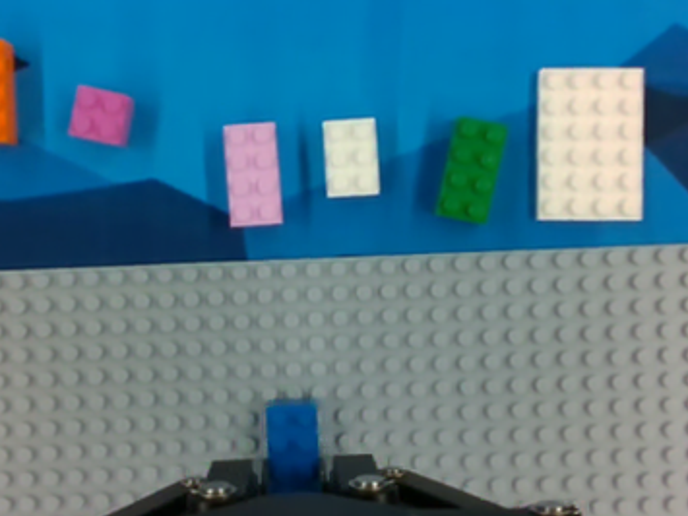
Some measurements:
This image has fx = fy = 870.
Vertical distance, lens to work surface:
286 mm
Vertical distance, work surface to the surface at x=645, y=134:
0 mm
